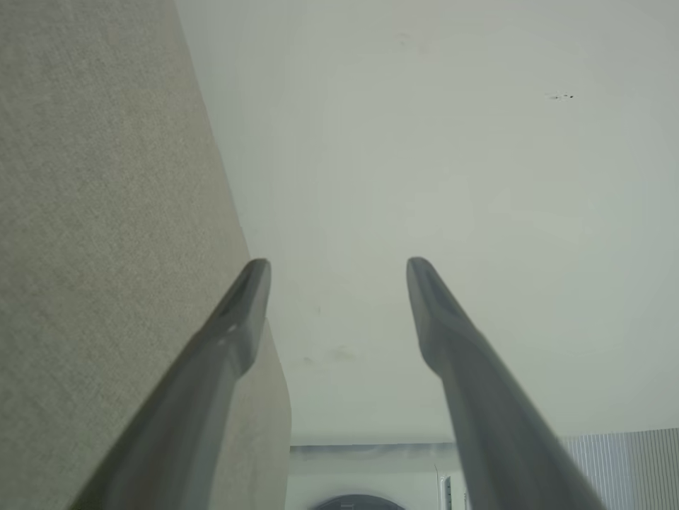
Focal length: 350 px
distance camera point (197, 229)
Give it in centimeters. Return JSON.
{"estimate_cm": 30.0}
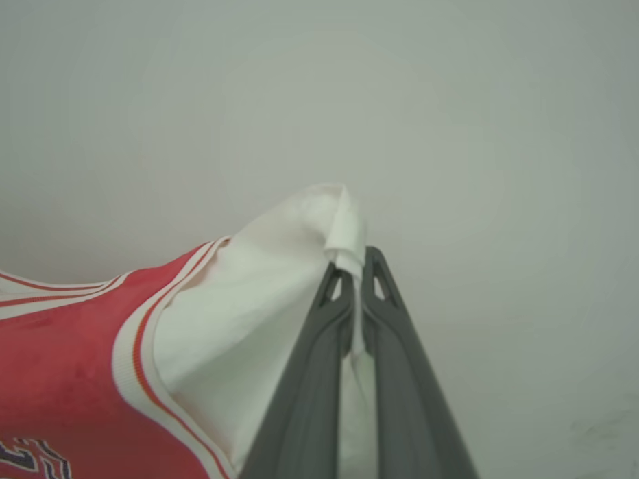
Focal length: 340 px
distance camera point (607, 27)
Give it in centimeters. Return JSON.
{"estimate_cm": 22.4}
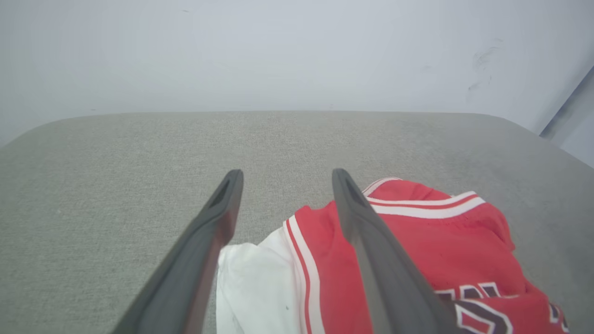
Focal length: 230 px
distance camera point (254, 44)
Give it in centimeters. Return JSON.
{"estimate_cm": 53.4}
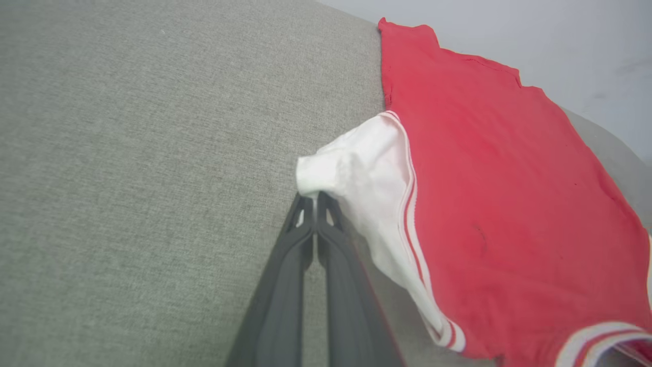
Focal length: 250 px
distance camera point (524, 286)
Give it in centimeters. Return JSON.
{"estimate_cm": 17.4}
